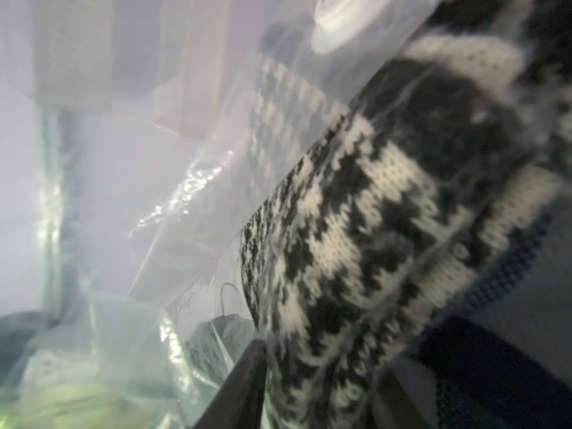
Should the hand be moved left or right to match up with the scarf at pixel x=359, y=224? Right.
